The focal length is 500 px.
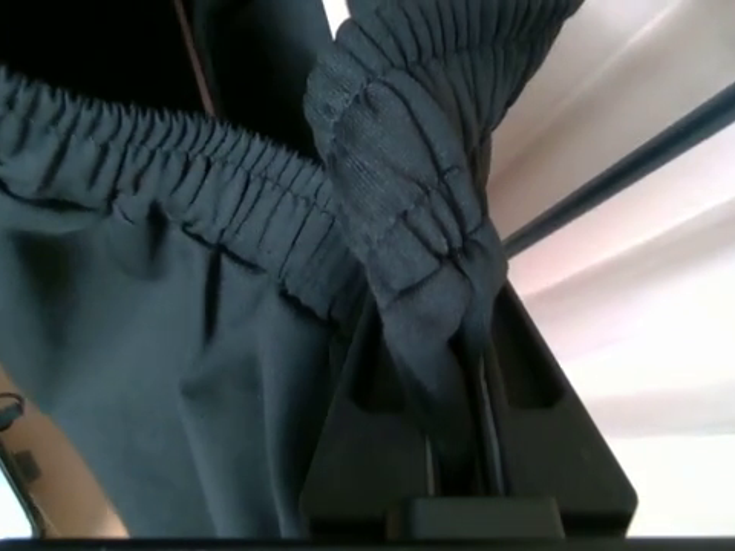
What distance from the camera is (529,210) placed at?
2.522ft

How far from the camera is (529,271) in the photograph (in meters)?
0.85

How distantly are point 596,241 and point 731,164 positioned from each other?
214 millimetres

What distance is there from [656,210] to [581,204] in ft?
1.04

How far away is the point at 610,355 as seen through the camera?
0.79 metres

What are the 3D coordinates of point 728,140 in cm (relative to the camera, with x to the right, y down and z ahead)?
(37.7, -14.2, 48.6)

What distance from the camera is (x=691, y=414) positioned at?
0.72m

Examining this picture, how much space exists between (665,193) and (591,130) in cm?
12.0

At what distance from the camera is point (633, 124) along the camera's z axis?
0.56 m

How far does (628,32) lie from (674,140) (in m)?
0.33

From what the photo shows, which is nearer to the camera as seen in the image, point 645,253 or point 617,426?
point 645,253

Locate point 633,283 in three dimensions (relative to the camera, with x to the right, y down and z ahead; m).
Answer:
(0.380, 0.012, 0.679)

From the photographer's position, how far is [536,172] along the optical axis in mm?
722

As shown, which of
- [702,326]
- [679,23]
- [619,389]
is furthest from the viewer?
[619,389]

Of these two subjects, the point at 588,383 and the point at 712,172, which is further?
the point at 588,383

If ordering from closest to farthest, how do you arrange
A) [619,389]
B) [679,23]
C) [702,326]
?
[679,23]
[702,326]
[619,389]

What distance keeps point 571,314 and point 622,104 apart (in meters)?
0.37

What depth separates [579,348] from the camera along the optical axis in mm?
840

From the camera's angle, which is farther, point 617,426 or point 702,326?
point 617,426

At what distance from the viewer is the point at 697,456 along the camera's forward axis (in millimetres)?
755

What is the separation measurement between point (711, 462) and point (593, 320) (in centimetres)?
28.8

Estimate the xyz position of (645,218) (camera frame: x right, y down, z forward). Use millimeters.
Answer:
(360, -75, 614)

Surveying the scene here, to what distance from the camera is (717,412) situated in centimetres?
67.6
